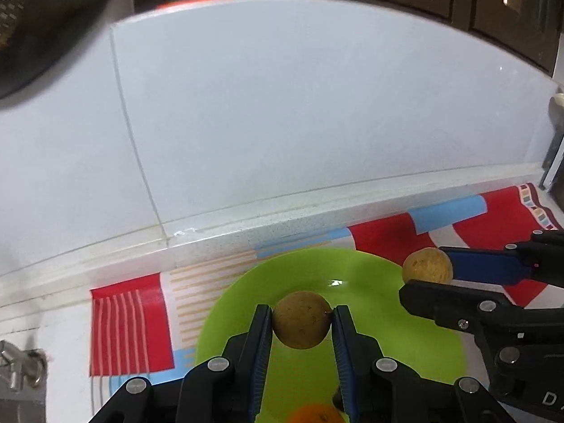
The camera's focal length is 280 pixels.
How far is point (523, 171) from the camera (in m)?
0.390
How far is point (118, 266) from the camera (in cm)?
22.9
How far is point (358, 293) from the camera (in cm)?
25.0
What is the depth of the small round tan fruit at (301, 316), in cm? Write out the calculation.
True size ≈ 2.4 cm
Edges: (298, 349), (304, 291)
Size in pixels = √((304 - 298)² + (349 - 291)²) = 58 px
Distance = focal length · true size / size in pixels = 280 · 2.4 / 58 = 11.6 cm
